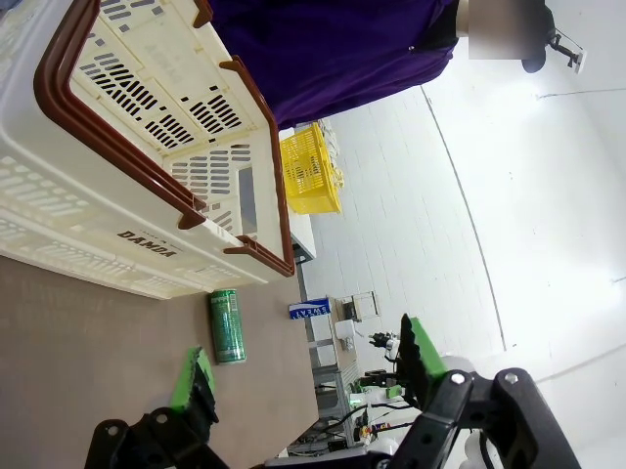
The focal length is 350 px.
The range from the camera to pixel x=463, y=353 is 363 centimetres.
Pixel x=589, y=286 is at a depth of 317 centimetres.
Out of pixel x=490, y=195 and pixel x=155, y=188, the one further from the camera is pixel x=490, y=195.
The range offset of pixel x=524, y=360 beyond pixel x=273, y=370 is 252 centimetres.
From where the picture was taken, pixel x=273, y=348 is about 84 centimetres away.
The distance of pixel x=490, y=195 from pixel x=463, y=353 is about 186 centimetres.
